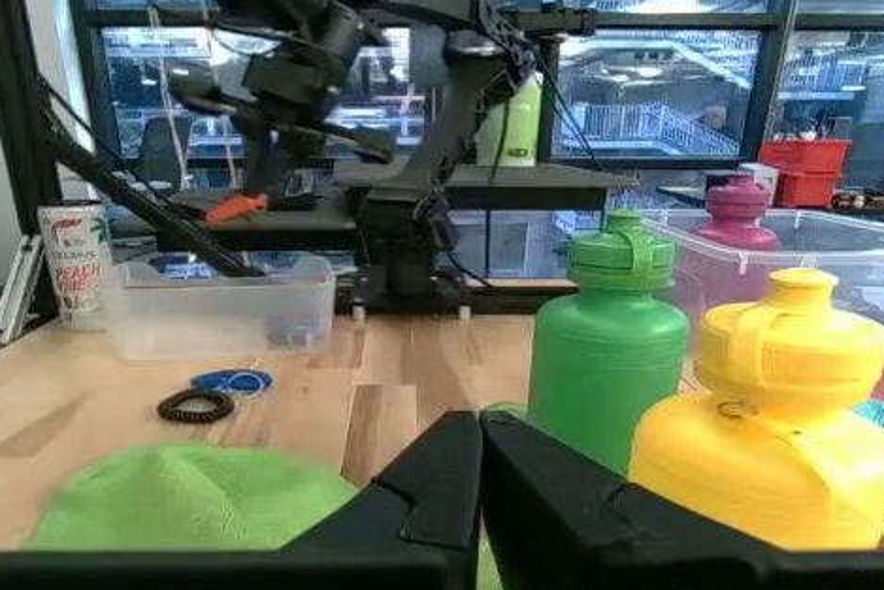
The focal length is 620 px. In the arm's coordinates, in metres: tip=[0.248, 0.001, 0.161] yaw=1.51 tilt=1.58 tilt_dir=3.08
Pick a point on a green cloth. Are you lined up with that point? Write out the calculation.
Green cloth: at (176, 496)
Going straight down, the gripper lands: below the image
Gap right in the image ≈ -0.115 m
Gap up in the image ≈ 0.149 m
Image right, in the arm's axes = (cos(yaw), sin(yaw)) = (cos(1.51), sin(1.51)) = (0.061, 0.998)
Image up, in the arm's axes = (-sin(yaw), cos(yaw)) = (-0.998, 0.061)
Move = gap right × image right + gap up × image up = -0.115 × (0.061, 0.998) + 0.149 × (-0.998, 0.061) = (-0.156, -0.106) m
Target = tip + move = (0.248, 0.001) + (-0.156, -0.106) = (0.092, -0.105) m
Length of the move = √((-0.156)² + (-0.106)²) = 0.189 m
Lined up (within 0.02 m)? 0.189 ≥ 0.02, so no
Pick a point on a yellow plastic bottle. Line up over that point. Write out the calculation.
Yellow plastic bottle: at (758, 451)
Going straight down, the gripper lands: below the image
Gap right in the image ≈ 0.090 m
Gap up in the image ≈ 0.055 m
Image right, in the arm's axes = (cos(yaw), sin(yaw)) = (cos(1.51), sin(1.51)) = (0.061, 0.998)
Image up, in the arm's axes = (-sin(yaw), cos(yaw)) = (-0.998, 0.061)
Move = gap right × image right + gap up × image up = 0.090 × (0.061, 0.998) + 0.055 × (-0.998, 0.061) = (-0.049, 0.093) m
Target = tip + move = (0.248, 0.001) + (-0.049, 0.093) = (0.199, 0.094) m
Length of the move = √((-0.049)² + 0.093²) = 0.105 m
Lined up to begin with (within 0.02 m)? 0.105 ≥ 0.02, so no
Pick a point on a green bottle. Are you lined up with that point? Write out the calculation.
Green bottle: at (611, 334)
Going straight down, the gripper lands: below the image
Gap right in the image ≈ 0.088 m
Gap up in the image ≈ 0.174 m
Image right, in the arm's axes = (cos(yaw), sin(yaw)) = (cos(1.51), sin(1.51)) = (0.061, 0.998)
Image up, in the arm's axes = (-sin(yaw), cos(yaw)) = (-0.998, 0.061)
Move = gap right × image right + gap up × image up = 0.088 × (0.061, 0.998) + 0.174 × (-0.998, 0.061) = (-0.168, 0.098) m
Target = tip + move = (0.248, 0.001) + (-0.168, 0.098) = (0.080, 0.099) m
Length of the move = √((-0.168)² + 0.098²) = 0.194 m
Lined up (within 0.02 m)? 0.194 ≥ 0.02, so no
